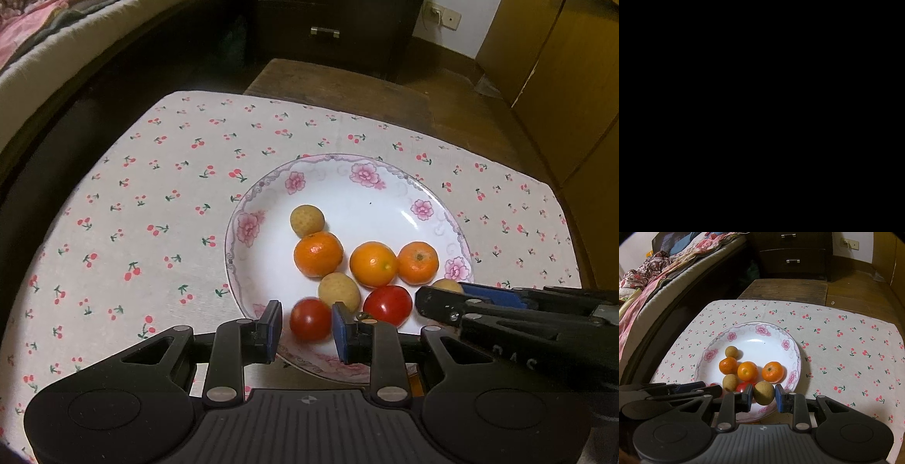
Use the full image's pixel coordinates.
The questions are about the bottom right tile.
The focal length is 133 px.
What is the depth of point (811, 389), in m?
0.193
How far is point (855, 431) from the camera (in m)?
0.045
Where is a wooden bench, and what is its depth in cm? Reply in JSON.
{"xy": [789, 289], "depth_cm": 37.3}
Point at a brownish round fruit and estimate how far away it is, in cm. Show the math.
Location: (764, 393)
Edges: (763, 380), (763, 405)
Apparent size = 405 - 380 = 25 px
Real size ~ 2.6 cm
Distance from the camera = focal length * real size / apparent size = 133 * 2.6 / 25 = 13.8 cm
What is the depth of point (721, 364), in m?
0.218
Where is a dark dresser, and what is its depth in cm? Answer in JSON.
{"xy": [794, 255], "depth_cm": 69.0}
